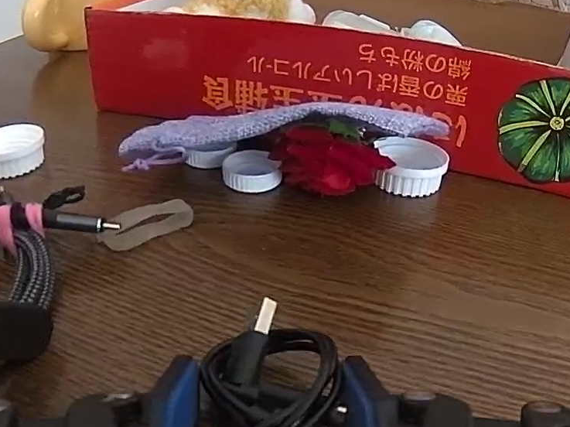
Operator: Which side of the photo is the cardboard box near (537, 102) on, left or right?
Robot: Right.
Operator: To make the centring error on the cardboard box near (537, 102) worse, should the camera be rotated right or left?
Robot: Left.
